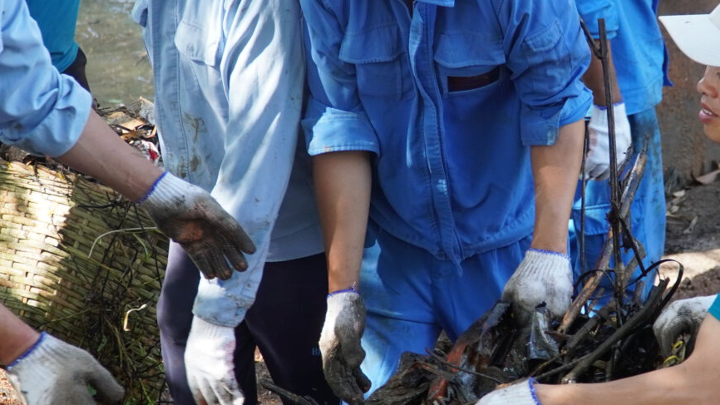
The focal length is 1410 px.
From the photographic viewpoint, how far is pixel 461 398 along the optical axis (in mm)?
3043

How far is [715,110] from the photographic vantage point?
2821mm

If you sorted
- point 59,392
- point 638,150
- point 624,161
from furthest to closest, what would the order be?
point 638,150, point 624,161, point 59,392

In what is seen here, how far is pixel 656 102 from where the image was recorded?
434cm

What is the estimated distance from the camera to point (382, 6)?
3.37 metres

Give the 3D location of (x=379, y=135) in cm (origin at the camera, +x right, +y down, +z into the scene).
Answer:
(5, -16, 351)

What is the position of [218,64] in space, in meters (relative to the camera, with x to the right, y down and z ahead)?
(-0.34, -0.34, 3.49)

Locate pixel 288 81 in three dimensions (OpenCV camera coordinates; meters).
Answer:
(-0.17, -0.29, 3.44)

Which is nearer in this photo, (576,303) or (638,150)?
(576,303)

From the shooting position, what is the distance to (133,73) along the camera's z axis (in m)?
8.84

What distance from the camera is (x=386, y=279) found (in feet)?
12.1

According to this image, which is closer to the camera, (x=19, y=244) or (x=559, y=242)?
(x=559, y=242)

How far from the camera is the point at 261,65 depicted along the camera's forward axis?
342 centimetres

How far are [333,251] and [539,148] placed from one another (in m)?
0.56

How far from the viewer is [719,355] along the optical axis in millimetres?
2543

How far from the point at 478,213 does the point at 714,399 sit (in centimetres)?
110

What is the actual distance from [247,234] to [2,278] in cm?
123

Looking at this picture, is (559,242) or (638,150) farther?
(638,150)

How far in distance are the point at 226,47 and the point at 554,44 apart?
79cm

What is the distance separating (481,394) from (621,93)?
1.42 meters

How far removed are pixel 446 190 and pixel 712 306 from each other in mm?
982

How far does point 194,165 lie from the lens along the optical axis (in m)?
3.73

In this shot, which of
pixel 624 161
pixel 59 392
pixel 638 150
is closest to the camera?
pixel 59 392
